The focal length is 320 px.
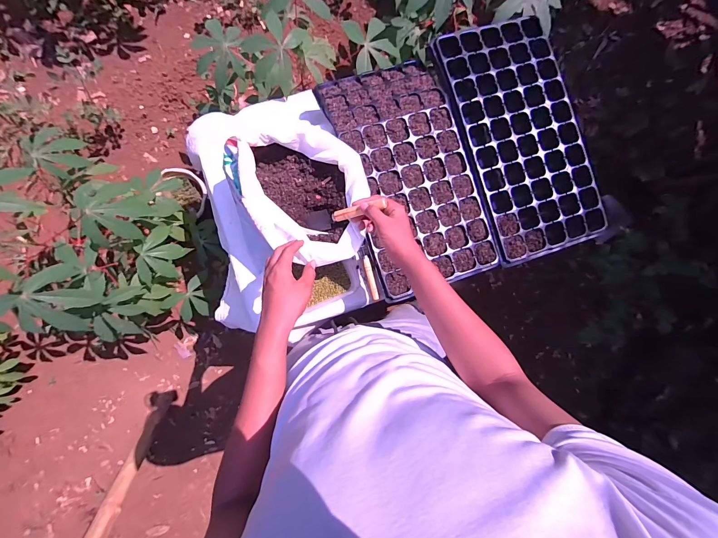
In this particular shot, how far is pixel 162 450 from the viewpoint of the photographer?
1384 mm

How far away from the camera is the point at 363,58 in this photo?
0.850m

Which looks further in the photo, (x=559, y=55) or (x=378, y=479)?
(x=559, y=55)

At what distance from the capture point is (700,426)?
133.3 cm

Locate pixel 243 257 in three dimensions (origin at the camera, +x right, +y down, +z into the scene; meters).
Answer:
(-0.242, -0.023, 0.672)

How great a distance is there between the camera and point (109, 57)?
1271mm

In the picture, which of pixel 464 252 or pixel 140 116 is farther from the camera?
pixel 140 116

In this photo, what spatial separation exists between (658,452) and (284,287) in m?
1.976

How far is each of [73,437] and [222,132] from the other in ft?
4.725

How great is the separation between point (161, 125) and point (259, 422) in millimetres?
1324

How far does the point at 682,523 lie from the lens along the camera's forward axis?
18.1cm

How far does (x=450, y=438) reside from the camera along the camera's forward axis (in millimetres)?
247

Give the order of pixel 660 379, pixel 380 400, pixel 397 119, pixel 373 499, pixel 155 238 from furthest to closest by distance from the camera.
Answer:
pixel 660 379, pixel 155 238, pixel 397 119, pixel 380 400, pixel 373 499

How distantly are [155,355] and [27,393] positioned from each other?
0.452 m

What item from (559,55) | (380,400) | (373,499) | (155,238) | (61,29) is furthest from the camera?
(559,55)

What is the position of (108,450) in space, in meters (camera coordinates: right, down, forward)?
(-1.061, 0.768, 1.355)

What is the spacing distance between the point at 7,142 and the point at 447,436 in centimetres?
179.8

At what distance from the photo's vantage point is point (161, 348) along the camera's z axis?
1.318 m

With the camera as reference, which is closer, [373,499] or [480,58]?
[373,499]

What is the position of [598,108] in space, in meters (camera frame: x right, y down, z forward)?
(1.160, -0.779, 1.548)

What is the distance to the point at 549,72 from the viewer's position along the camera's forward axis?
730 millimetres

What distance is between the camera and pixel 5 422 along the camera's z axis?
124.0cm

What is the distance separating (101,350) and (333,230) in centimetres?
126.5
